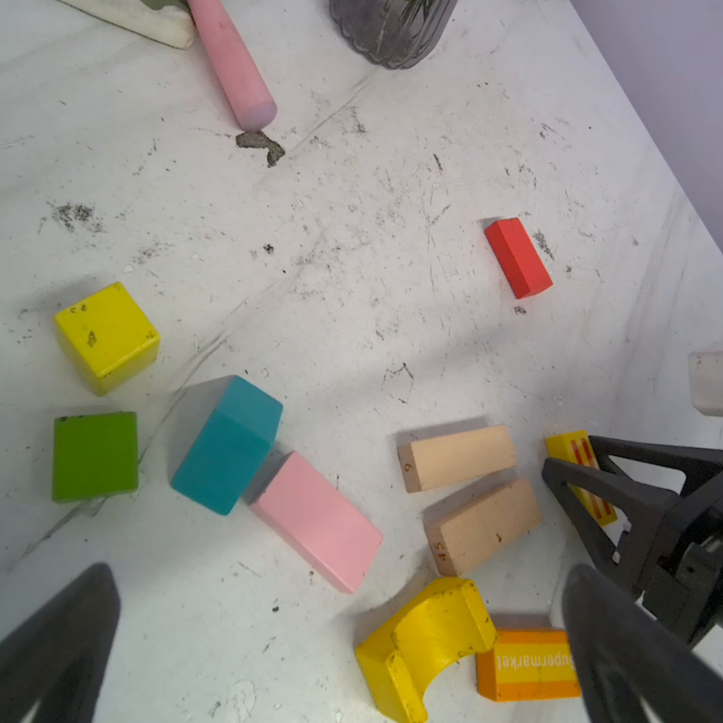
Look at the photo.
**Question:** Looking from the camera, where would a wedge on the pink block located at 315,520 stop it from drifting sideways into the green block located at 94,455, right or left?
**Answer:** left

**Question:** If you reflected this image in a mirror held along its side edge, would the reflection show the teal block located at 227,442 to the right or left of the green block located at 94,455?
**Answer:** left

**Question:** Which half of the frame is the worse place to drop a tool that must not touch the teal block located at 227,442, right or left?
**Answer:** left

